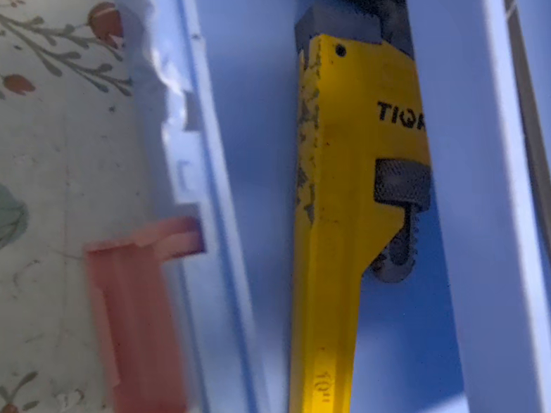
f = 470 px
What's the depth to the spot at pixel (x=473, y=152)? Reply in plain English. The camera sees the spot at pixel (x=473, y=152) at a depth of 7.8 cm.
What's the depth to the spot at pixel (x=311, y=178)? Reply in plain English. The camera sees the spot at pixel (x=311, y=178) at a depth of 15.2 cm.
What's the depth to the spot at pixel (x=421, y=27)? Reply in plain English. The camera sees the spot at pixel (x=421, y=27) at a depth of 8.7 cm.
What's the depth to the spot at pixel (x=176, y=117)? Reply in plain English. The camera sees the spot at pixel (x=176, y=117) at a depth of 9.7 cm.
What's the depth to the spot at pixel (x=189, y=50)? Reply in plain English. The camera sees the spot at pixel (x=189, y=50) at a depth of 9.8 cm.
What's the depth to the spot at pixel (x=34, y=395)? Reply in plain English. The camera sees the spot at pixel (x=34, y=395) at a depth of 14.6 cm.
